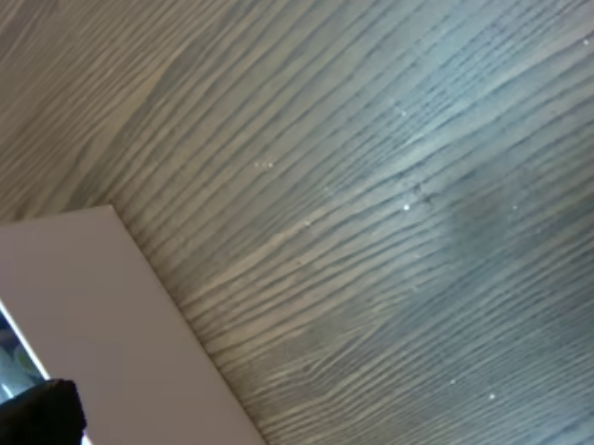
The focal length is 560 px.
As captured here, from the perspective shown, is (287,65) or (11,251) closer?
(11,251)

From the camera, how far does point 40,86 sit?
0.375 m

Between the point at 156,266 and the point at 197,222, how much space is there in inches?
1.70

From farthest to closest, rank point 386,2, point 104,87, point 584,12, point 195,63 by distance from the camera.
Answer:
1. point 104,87
2. point 195,63
3. point 386,2
4. point 584,12

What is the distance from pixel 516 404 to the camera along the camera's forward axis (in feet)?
0.929

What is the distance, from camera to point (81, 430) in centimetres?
10.1

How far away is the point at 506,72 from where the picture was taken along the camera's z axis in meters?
0.261

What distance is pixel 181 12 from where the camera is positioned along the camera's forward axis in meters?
0.325

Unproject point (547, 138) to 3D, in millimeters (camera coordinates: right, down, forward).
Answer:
(121, -40, 258)

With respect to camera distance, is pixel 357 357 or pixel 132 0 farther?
pixel 132 0

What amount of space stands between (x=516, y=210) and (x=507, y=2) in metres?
0.101

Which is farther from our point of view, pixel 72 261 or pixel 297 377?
pixel 297 377

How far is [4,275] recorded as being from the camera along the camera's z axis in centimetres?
26.9

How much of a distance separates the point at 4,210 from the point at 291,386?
0.783ft

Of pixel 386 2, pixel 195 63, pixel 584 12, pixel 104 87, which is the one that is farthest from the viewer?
pixel 104 87

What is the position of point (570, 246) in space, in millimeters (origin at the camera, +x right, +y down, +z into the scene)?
(134, 12, 261)

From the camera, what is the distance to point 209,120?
32.9cm

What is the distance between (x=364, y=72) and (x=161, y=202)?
150 millimetres

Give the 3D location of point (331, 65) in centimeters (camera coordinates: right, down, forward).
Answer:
(1.9, -8.4, 29.5)

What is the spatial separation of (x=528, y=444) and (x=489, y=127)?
0.167m

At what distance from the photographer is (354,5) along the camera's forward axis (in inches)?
11.22

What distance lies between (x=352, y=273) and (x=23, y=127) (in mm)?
248

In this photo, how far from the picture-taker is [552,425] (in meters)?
0.278
